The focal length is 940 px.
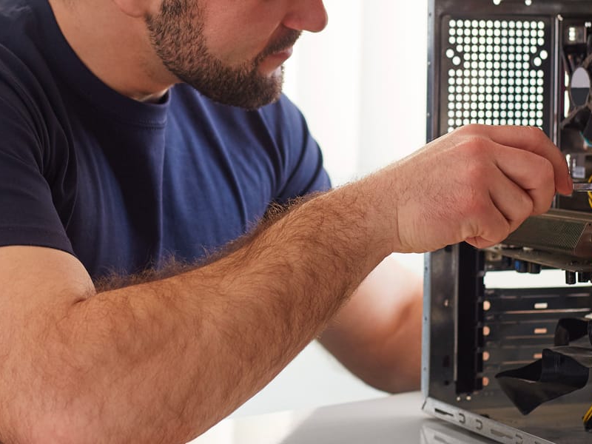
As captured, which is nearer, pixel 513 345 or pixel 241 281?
pixel 241 281

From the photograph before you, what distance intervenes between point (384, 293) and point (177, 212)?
36 centimetres

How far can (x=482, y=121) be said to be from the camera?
107cm

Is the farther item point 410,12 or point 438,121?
point 410,12

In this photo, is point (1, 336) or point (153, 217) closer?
point (1, 336)

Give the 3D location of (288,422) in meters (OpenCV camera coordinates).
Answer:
(-0.01, 0.25, 1.17)

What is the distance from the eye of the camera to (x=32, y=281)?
31.4 inches

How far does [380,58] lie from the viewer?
111 inches

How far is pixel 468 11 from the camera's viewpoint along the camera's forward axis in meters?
1.06

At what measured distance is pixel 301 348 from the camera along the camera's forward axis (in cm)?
87

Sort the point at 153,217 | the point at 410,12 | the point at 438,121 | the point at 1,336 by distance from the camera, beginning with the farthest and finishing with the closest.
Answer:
the point at 410,12, the point at 153,217, the point at 438,121, the point at 1,336

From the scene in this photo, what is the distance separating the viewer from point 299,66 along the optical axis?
2.91 m

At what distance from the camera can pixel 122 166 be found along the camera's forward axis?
49.5 inches

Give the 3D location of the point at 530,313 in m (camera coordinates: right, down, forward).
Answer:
(0.28, 0.11, 1.12)

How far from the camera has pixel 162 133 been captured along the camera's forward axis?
52.0 inches

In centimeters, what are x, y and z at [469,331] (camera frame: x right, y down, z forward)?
(20, 13, 110)

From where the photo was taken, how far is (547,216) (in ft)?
3.21

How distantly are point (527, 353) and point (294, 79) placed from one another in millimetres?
1930

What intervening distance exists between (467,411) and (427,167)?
0.36m

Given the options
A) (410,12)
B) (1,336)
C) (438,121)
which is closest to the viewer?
(1,336)

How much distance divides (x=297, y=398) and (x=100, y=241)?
1.89 m

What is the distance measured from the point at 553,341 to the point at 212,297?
46 cm

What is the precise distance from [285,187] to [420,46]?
1264 mm
